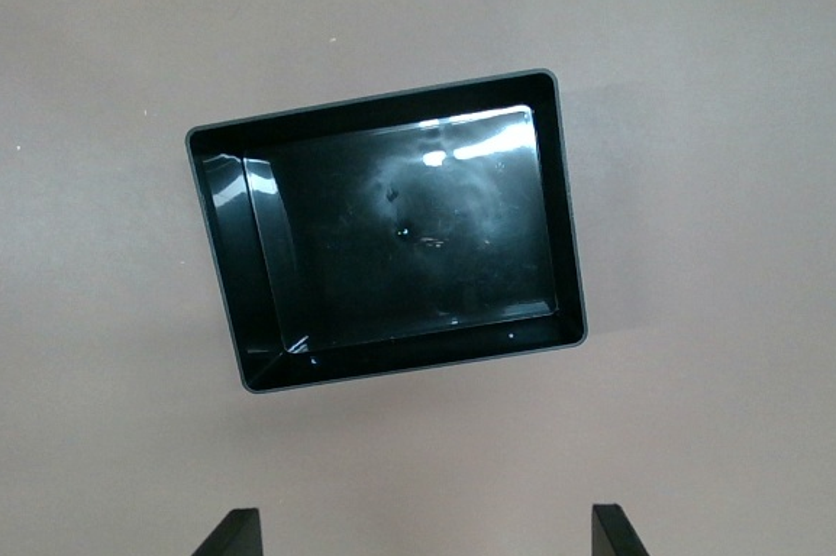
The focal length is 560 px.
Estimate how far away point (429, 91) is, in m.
0.473
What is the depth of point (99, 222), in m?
0.588
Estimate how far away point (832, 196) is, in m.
0.570
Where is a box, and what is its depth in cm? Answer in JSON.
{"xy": [562, 223], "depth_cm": 52.7}
